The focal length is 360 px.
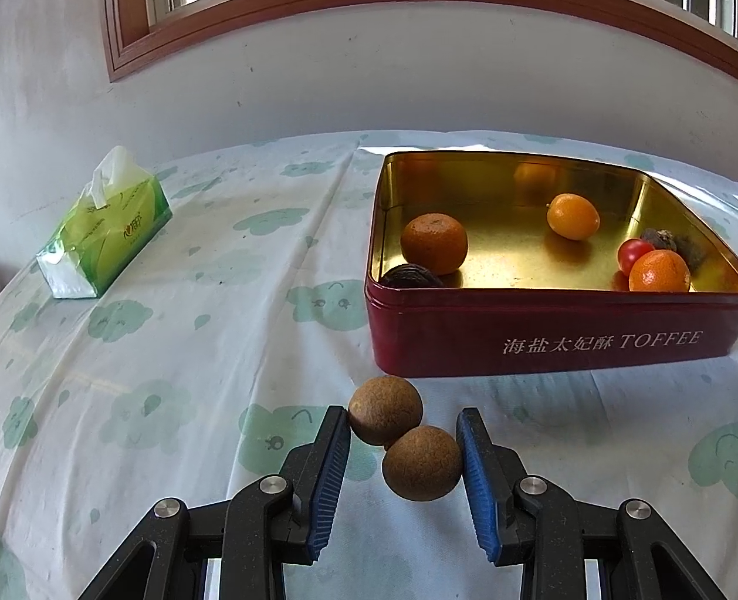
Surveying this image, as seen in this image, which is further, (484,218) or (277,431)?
(484,218)

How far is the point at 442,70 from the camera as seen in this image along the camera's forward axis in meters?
0.515

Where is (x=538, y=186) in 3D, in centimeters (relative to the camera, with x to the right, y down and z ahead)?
(14.1, -9.8, 26.9)

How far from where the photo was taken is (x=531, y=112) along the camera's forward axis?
0.530 m

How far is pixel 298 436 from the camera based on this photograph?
147 millimetres

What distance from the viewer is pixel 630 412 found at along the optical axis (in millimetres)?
132

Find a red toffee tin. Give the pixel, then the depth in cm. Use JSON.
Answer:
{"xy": [558, 336], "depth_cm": 14.1}

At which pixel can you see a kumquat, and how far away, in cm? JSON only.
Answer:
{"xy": [573, 216], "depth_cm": 22.5}

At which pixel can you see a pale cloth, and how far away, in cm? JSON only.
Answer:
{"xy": [165, 366], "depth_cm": 18.5}

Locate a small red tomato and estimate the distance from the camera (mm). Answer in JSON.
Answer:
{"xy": [635, 255], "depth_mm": 187}

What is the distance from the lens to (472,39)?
0.469m

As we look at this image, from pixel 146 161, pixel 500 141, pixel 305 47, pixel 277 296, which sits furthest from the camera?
pixel 146 161

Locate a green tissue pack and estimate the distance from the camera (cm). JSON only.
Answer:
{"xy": [107, 231], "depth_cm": 25.7}

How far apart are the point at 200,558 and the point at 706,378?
243mm

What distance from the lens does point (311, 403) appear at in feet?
0.524

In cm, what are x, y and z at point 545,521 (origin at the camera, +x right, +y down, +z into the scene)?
(3.6, 4.5, 5.7)

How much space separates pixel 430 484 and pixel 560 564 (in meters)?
0.051

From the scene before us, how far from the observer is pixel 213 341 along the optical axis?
7.72 inches

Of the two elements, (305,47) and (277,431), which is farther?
(305,47)

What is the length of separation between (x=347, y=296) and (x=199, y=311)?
0.099 m

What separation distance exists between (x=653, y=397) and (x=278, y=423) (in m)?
0.185

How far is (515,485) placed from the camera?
7.1 centimetres
